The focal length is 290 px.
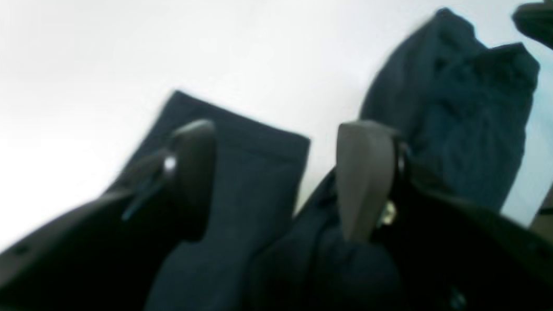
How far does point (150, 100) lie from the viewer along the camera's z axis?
0.186 meters

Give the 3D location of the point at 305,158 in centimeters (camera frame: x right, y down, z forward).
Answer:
(2.1, 0.2, 20.5)

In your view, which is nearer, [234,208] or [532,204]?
[234,208]

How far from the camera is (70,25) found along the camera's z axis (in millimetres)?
184

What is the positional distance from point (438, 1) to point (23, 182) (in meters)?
0.376

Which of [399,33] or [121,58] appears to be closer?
[121,58]

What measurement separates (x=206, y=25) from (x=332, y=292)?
206 millimetres

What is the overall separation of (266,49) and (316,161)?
0.092 meters

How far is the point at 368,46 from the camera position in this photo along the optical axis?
0.247 metres

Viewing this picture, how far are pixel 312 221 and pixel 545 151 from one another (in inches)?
10.47

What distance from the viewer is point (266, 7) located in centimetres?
22.5

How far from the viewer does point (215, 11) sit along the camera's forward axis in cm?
21.3

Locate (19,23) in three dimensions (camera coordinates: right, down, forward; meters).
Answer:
(-0.158, -0.081, 0.177)

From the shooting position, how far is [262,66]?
0.212 m

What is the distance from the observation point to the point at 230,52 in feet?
0.683

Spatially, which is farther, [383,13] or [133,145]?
[383,13]

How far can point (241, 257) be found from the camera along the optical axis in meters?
0.180
